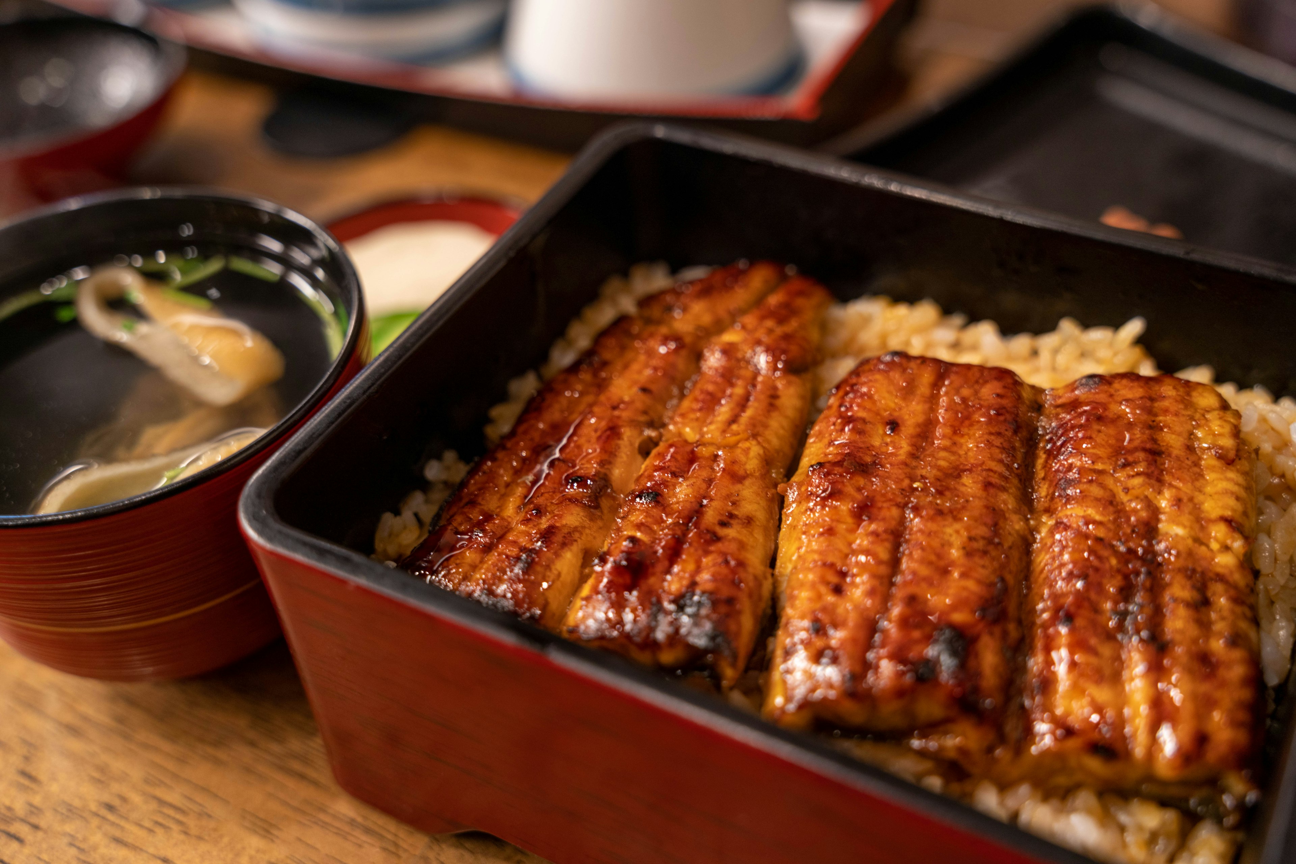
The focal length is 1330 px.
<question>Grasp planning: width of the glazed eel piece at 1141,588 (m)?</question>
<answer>0.046 metres</answer>
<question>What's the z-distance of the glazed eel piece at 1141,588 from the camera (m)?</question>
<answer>0.277 metres</answer>
